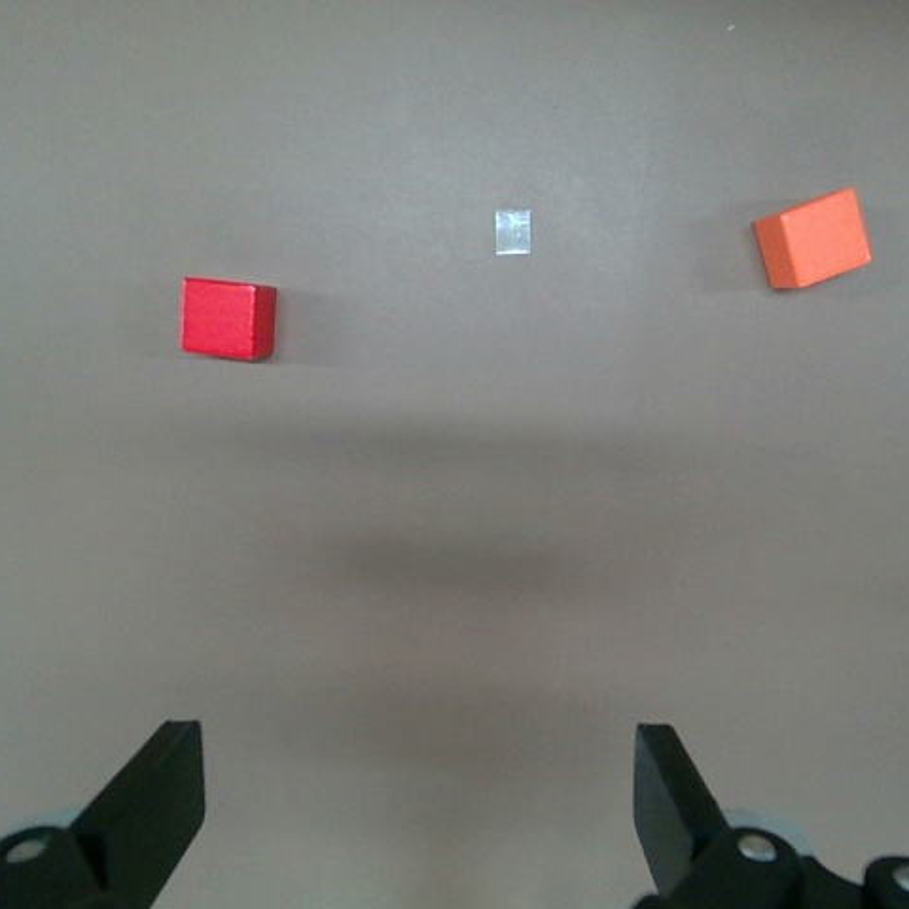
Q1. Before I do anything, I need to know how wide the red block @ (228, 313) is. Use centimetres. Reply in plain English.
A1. The estimated width of the red block @ (228, 313) is 6.2 cm.

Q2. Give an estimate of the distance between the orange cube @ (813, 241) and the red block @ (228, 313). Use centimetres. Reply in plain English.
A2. From the orange cube @ (813, 241) to the red block @ (228, 313) it is 38.5 cm.

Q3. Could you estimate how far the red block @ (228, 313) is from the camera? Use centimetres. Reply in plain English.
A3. The camera is separated from the red block @ (228, 313) by 49.2 cm.

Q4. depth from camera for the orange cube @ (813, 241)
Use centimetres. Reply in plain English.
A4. The distance from the camera to the orange cube @ (813, 241) is 46.6 cm.

